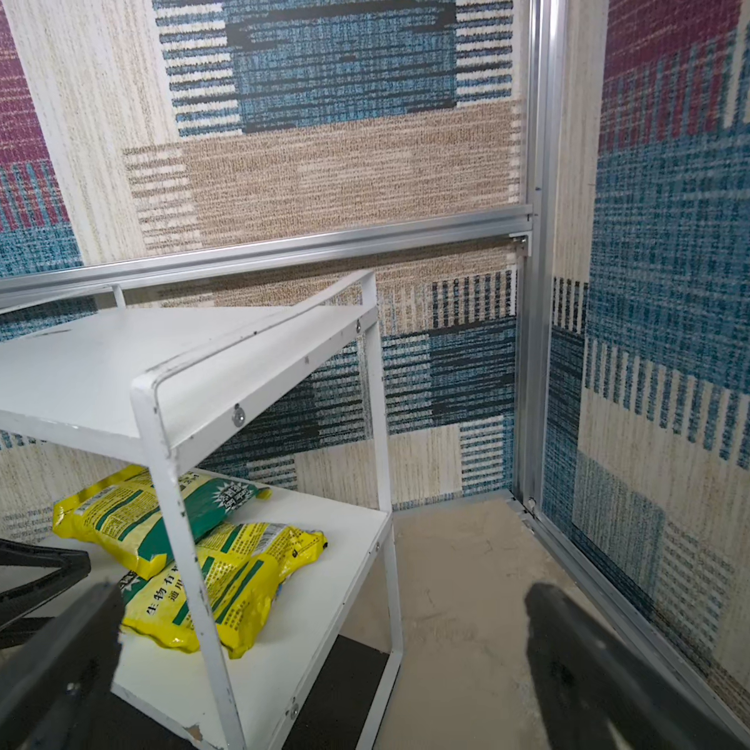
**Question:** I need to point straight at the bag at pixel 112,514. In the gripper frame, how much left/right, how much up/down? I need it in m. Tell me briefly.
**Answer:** It's 0.189 meters left and 0.182 meters down.

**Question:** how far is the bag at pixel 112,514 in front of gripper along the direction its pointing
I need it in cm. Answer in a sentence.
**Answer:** Ignoring sideways offset, the bag at pixel 112,514 is ahead of the fingertips along the gripper's pointing direction by 21.5 centimeters.

